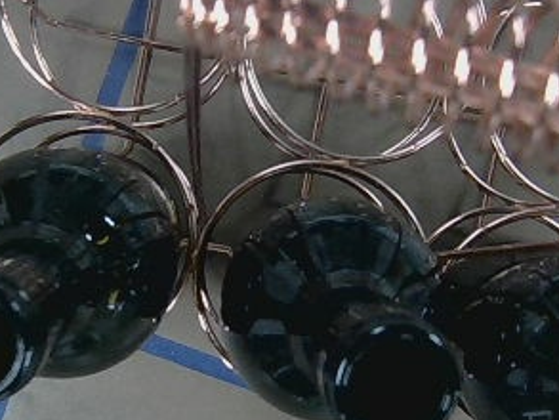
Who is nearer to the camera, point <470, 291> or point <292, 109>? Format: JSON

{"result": "point <470, 291>"}

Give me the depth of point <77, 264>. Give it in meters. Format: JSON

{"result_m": 0.223}

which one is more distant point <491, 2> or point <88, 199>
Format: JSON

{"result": "point <491, 2>"}

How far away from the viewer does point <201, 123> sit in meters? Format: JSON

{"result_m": 0.425}

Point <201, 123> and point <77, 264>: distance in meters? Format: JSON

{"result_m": 0.210}

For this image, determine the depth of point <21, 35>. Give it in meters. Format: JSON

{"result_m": 0.423}

